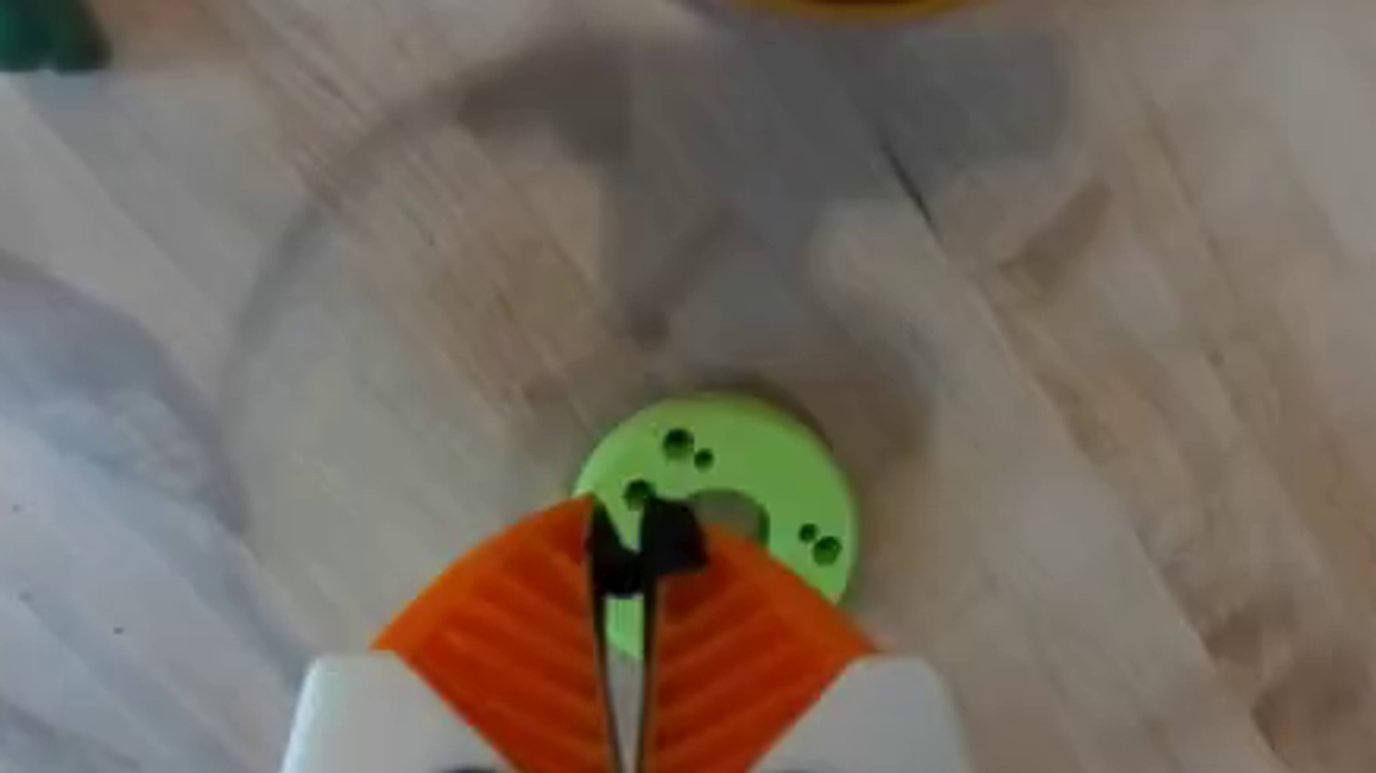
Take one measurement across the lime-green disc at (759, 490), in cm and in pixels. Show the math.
Actual span ≈ 8.0 cm
Opposite edges: (601, 448), (854, 515)
Span in the image = √((854 - 601)² + (515 - 448)²) = 262 px
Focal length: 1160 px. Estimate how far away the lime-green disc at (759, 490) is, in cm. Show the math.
Distance = focal length · actual span / span in the image = 1160 · 8.0 / 262 = 35.4 cm
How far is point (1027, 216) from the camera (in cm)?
34.7
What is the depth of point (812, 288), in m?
0.351
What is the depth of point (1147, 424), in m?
0.368
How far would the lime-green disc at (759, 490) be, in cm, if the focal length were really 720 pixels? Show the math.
Distance = focal length · actual span / span in the image = 720 · 8.0 / 262 = 22.0 cm
